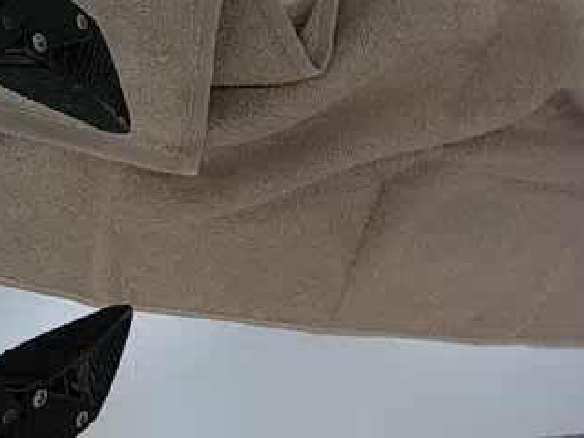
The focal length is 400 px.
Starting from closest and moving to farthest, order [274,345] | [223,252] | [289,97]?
1. [289,97]
2. [223,252]
3. [274,345]

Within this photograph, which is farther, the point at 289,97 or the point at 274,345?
the point at 274,345

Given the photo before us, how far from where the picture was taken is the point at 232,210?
290 millimetres

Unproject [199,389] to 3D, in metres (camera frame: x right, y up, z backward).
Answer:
(-0.089, -0.164, -0.378)

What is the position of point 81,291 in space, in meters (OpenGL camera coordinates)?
(-0.166, -0.057, -0.306)

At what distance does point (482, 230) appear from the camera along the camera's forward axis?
0.319 meters

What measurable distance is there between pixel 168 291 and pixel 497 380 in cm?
34.9

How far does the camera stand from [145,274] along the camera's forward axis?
1.011 feet

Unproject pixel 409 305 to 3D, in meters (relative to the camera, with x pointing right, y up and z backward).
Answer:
(0.103, -0.076, -0.351)

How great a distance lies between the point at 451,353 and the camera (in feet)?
1.286

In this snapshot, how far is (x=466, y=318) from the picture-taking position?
367mm

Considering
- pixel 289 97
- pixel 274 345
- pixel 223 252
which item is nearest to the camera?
pixel 289 97

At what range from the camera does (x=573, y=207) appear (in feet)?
1.035

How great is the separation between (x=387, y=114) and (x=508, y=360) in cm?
30.0

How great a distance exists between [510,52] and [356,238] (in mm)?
163

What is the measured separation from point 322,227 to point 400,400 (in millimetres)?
235

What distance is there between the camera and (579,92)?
273 mm

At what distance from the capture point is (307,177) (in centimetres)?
28.3

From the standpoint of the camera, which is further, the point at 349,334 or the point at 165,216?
the point at 349,334

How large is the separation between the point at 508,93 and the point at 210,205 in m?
0.218

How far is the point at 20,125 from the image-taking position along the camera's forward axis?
9.36 inches

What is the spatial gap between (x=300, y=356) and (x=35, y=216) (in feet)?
0.819

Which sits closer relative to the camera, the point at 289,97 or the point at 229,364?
the point at 289,97
